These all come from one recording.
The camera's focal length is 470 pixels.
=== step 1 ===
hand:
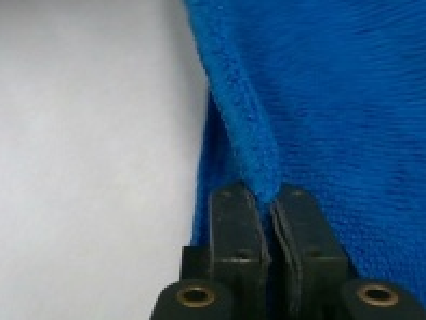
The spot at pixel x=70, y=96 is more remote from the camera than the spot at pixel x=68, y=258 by 30 mm.
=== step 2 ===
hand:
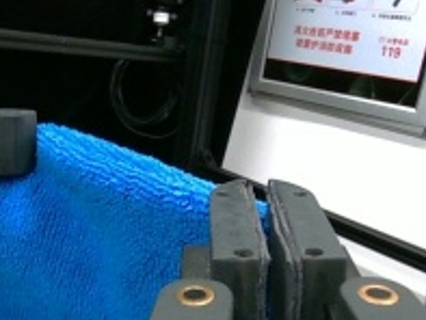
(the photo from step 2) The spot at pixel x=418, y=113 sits 1242 mm from the camera.
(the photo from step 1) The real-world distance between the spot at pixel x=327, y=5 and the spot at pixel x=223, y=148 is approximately 63 mm.
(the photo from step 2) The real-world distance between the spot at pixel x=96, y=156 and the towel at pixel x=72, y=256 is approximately 40 mm.
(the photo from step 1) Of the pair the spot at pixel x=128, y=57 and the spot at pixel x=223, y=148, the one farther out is the spot at pixel x=128, y=57.
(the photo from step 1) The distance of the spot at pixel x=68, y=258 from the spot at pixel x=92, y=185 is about 24 mm.
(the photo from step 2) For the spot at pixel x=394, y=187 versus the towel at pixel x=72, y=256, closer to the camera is the towel at pixel x=72, y=256.
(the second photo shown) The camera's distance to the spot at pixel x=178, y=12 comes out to 1379 mm.
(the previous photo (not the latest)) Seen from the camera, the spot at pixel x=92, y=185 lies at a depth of 145 mm.
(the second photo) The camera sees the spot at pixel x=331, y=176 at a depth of 1441 mm.
